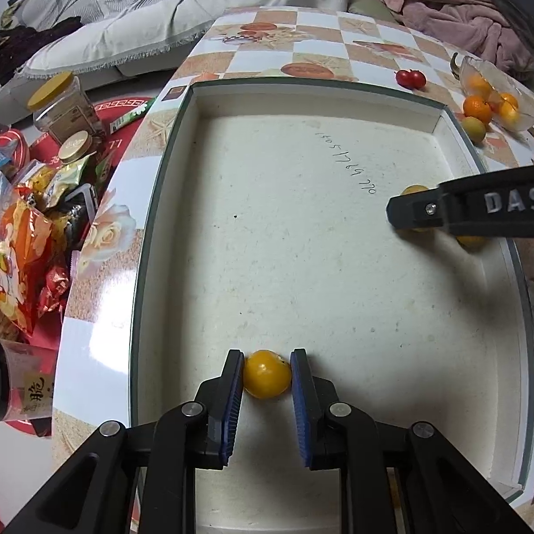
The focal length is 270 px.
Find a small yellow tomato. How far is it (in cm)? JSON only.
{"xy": [267, 375], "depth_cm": 10.9}
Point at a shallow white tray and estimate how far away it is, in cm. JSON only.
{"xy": [354, 260], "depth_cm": 14.3}
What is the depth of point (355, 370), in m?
0.127
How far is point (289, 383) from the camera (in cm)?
11.4
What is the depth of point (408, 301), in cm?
13.6
